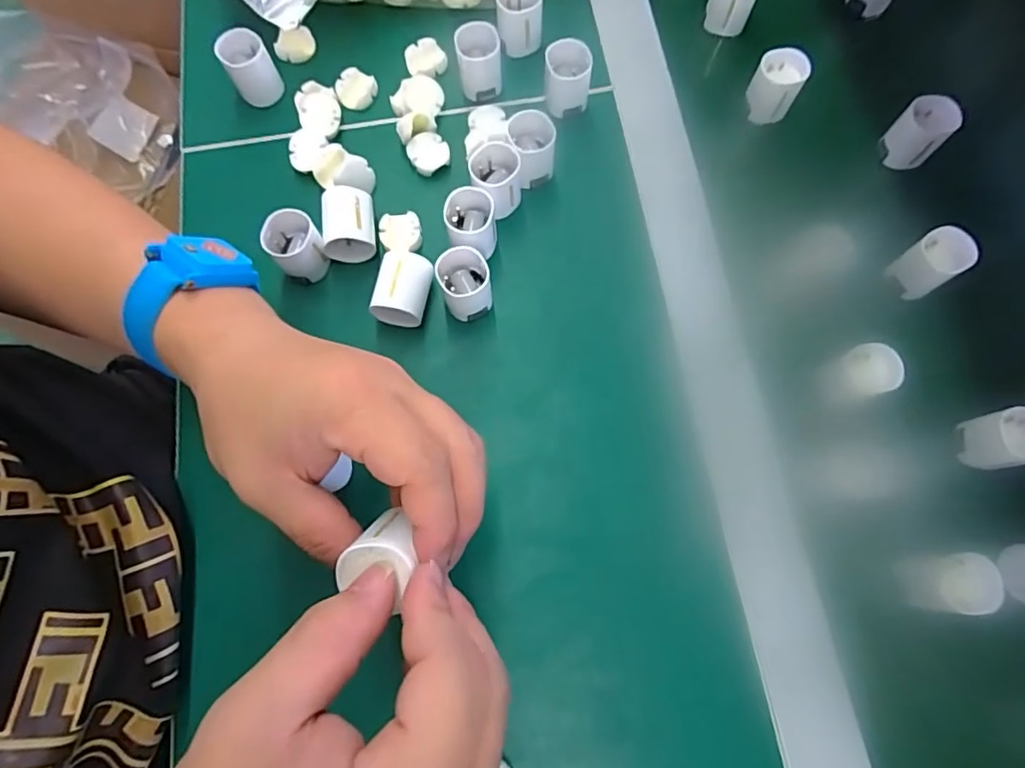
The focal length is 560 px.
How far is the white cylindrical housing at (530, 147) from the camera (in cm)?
35.3
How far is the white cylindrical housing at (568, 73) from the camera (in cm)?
35.9
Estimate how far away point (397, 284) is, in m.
0.317
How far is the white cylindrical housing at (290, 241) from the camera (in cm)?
33.4
